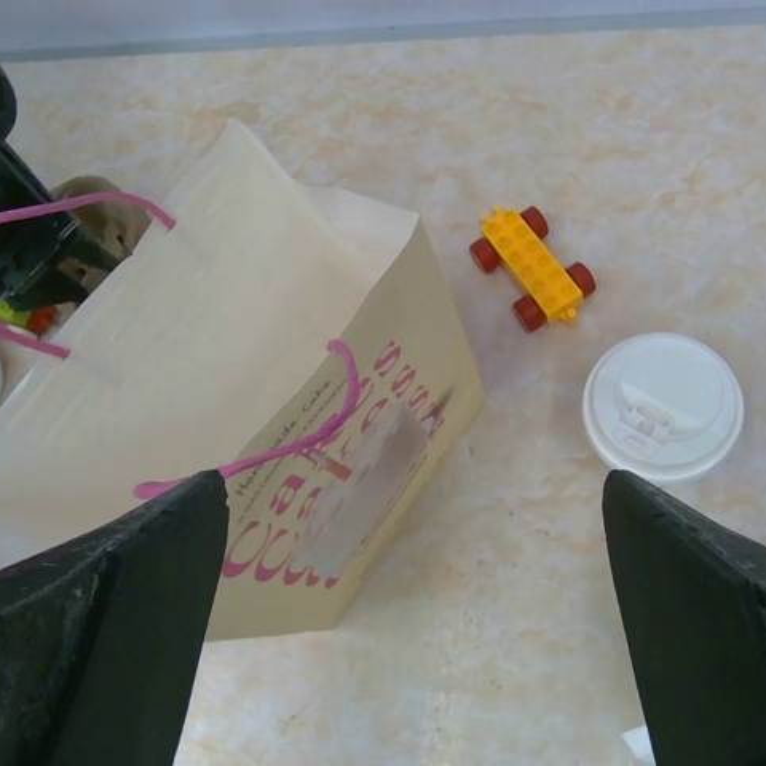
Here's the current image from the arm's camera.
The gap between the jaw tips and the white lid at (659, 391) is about 0.279 metres.
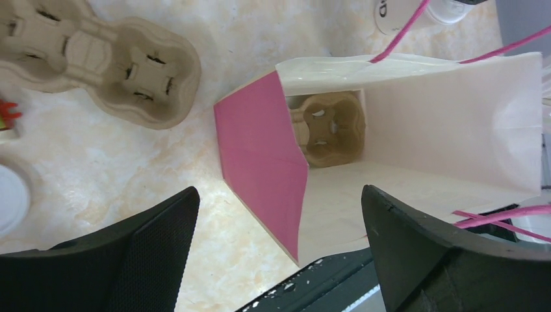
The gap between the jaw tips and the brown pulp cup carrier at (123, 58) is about 0.264 metres.
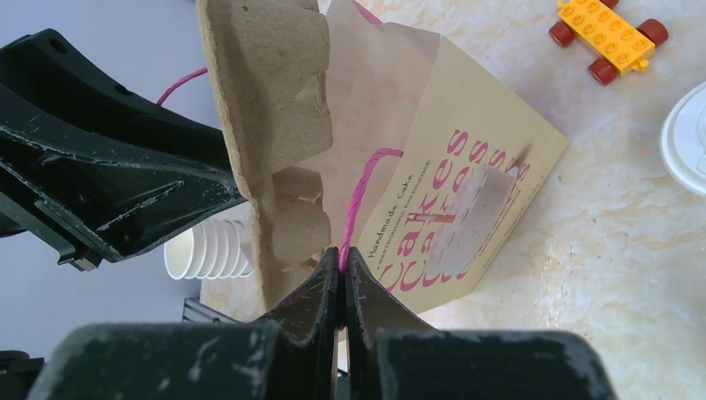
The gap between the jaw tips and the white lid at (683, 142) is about 0.254 metres.
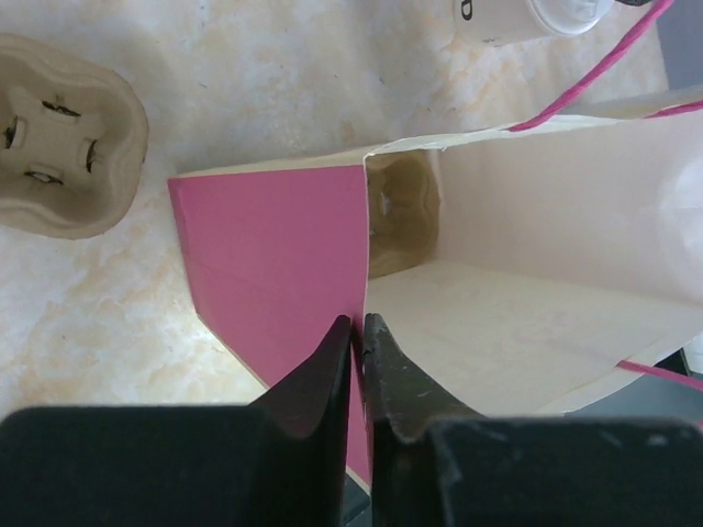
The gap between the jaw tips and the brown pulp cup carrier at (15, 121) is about 0.280 metres.
